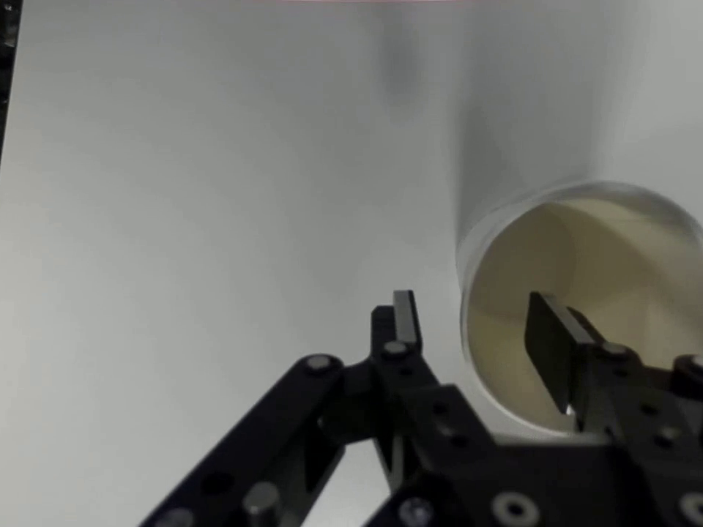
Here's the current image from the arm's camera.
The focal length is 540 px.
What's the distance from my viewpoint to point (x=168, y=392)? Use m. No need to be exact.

About 0.27 metres

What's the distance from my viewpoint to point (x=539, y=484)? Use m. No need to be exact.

About 0.08 metres

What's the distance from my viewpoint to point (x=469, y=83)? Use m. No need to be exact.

About 0.23 metres

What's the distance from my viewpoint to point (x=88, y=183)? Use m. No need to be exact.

About 0.25 metres

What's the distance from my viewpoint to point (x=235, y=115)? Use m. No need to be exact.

About 0.24 metres

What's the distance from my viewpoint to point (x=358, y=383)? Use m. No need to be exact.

About 0.12 metres

